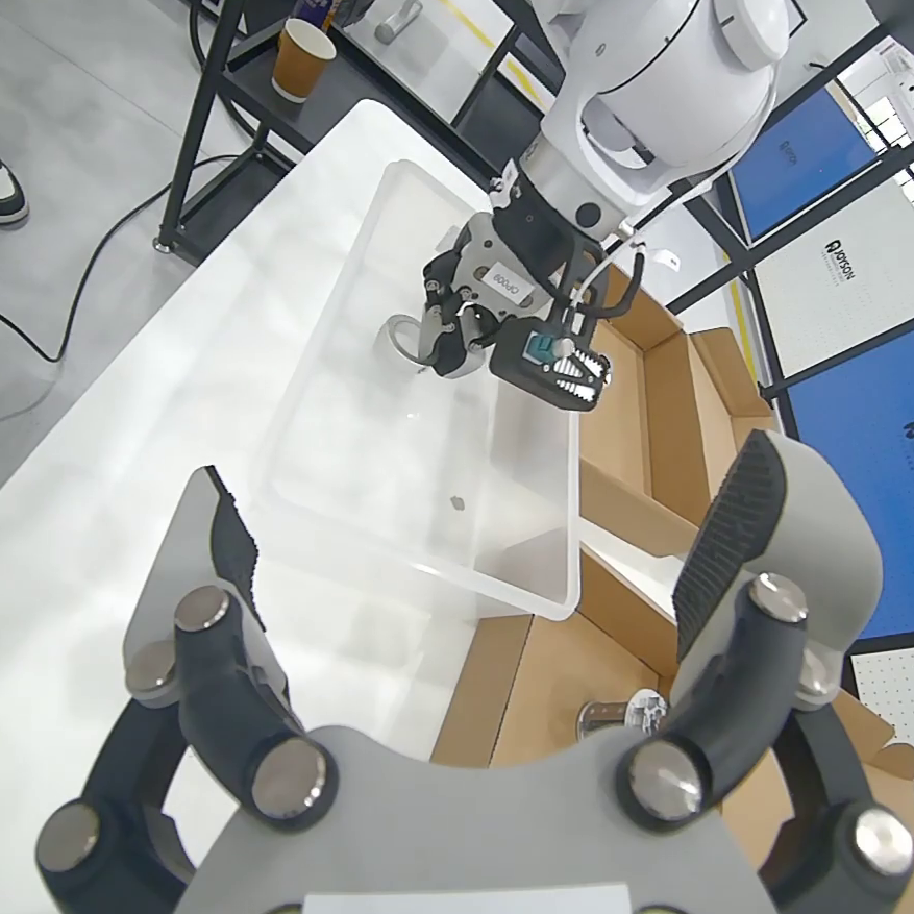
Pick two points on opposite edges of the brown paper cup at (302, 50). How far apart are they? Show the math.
True size ≈ 11.4 cm
Opposite edges: (276, 91), (317, 28)
Size in the image = √((317 - 276)² + (91 - 28)²) = 75 px
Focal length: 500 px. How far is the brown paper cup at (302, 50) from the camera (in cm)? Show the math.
Depth = focal length · true size / size in the image = 500 · 11.4 / 75 = 76.0 cm
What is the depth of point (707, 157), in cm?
26.1
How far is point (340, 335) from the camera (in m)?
0.37
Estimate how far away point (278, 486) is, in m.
0.30
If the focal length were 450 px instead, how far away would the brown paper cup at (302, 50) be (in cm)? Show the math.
Depth = focal length · true size / size in the image = 450 · 11.4 / 75 = 68.4 cm
